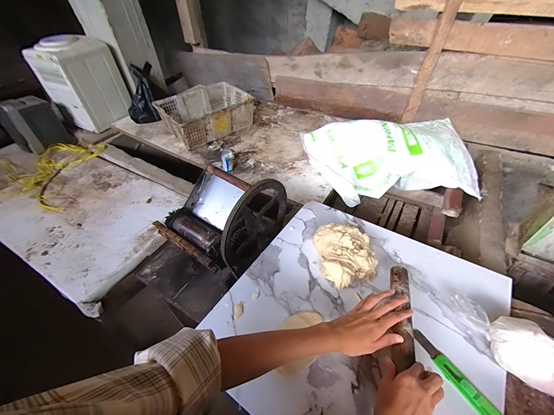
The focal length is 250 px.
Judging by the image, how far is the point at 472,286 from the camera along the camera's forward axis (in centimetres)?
53.1

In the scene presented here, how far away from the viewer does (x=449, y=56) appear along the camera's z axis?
1.20 metres

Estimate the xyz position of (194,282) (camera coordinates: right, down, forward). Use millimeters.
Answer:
(-269, 244, 829)

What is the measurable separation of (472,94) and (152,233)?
5.240 feet

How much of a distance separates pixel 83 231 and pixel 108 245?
0.527ft

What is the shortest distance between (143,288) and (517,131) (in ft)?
6.08

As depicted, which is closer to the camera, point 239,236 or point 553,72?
point 239,236

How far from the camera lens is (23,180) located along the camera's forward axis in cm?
123.7

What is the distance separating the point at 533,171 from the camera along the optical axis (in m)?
1.25

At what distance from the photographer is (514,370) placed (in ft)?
1.35

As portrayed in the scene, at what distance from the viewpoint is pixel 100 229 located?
1032 millimetres

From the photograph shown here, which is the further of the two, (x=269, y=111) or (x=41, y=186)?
(x=269, y=111)

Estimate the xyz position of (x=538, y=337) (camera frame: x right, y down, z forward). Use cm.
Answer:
(41.6, 20.7, 40.4)

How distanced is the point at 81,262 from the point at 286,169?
891 mm

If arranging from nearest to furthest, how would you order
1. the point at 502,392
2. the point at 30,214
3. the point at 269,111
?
1. the point at 502,392
2. the point at 30,214
3. the point at 269,111

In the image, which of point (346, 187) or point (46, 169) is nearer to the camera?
point (346, 187)

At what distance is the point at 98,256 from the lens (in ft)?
3.04

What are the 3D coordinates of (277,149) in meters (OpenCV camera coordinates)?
(0.004, -0.305, 1.342)

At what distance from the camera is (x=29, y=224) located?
1.04 m

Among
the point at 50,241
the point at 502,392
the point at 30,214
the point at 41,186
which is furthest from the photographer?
the point at 41,186

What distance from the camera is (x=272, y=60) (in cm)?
158.0

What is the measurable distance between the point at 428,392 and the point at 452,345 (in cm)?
16.3

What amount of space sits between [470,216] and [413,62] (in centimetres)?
80.4
